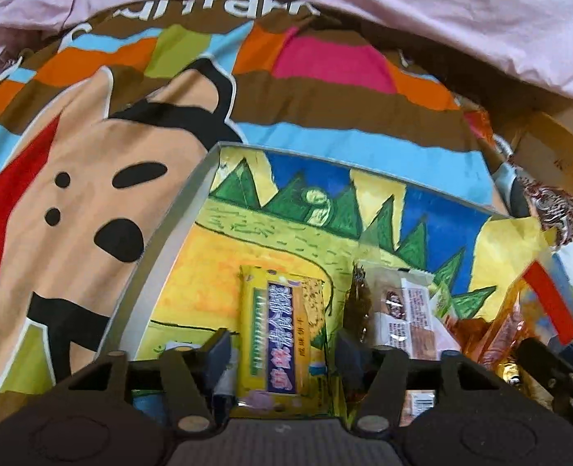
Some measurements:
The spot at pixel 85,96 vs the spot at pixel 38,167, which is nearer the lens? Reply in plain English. Out of the spot at pixel 85,96 and the spot at pixel 38,167, closest to the camera is the spot at pixel 38,167.
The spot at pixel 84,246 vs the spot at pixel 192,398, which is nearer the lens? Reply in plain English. Out of the spot at pixel 84,246 and the spot at pixel 192,398, closest to the camera is the spot at pixel 192,398.
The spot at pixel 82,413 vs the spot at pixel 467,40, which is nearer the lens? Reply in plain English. Out of the spot at pixel 82,413 and the spot at pixel 467,40, closest to the camera is the spot at pixel 82,413.
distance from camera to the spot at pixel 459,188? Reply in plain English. The spot at pixel 459,188 has a depth from the camera of 30 centimetres.
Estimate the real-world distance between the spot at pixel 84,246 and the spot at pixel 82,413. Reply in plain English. The straight-line distance between the spot at pixel 84,246 and the spot at pixel 82,413 is 16 centimetres.
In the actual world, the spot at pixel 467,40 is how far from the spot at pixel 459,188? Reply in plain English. Between the spot at pixel 467,40 and the spot at pixel 459,188, the distance is 27 centimetres.
